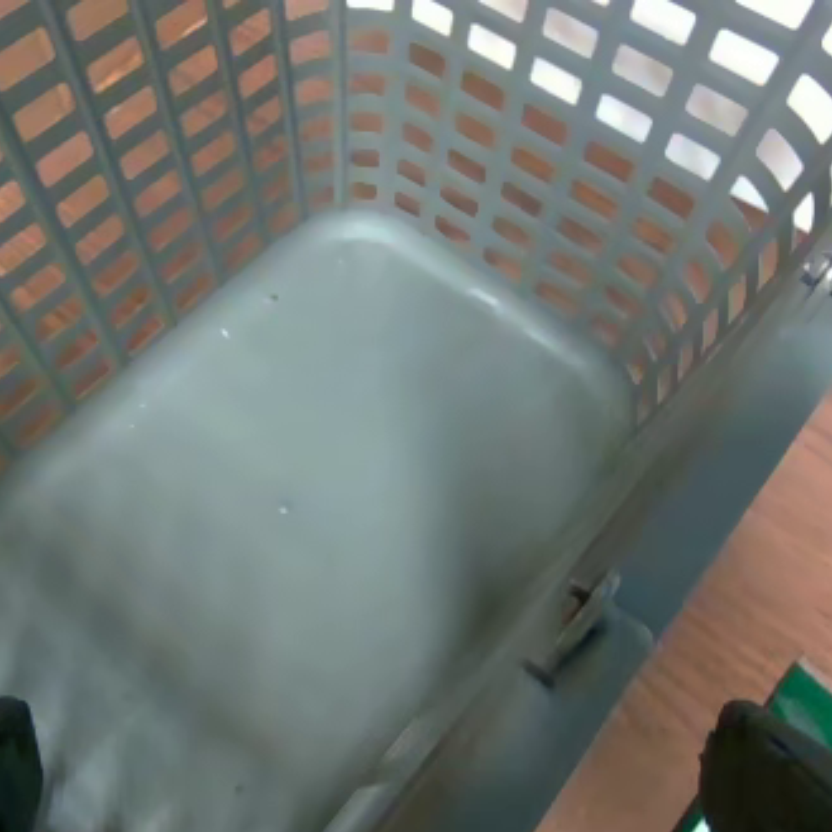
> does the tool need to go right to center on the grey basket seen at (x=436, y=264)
yes
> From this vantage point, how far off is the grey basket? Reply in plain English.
Its depth is about 49.1 centimeters.
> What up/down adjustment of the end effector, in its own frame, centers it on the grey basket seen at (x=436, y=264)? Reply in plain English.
Move 4.1 centimeters down.
